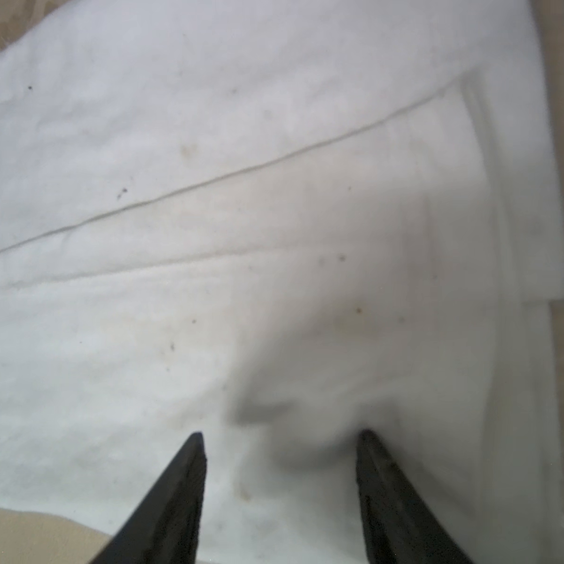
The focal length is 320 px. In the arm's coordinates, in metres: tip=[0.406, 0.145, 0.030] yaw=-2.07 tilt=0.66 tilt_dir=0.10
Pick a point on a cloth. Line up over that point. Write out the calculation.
Cloth: pixel (178, 245)
Going straight down, the gripper lands at: (291, 444)
Gap right in the picture ~ -0.044 m
Gap up in the picture ~ 0.064 m
Picture right, in the arm's axes = (cos(yaw), sin(yaw)) = (cos(-2.07), sin(-2.07)) = (-0.479, -0.878)
Picture up, in the arm's axes = (-sin(yaw), cos(yaw)) = (0.878, -0.479)
Move = gap right * picture right + gap up * picture up = -0.044 * (-0.479, -0.878) + 0.064 * (0.878, -0.479) = (0.077, 0.008) m
Target = tip + move = (0.406, 0.145) + (0.077, 0.008) = (0.483, 0.153) m
Length of the move = sqrt(0.077**2 + 0.008**2) = 0.077 m
Lined up before the move (within 0.02 m)? 0.077 >= 0.02, so no
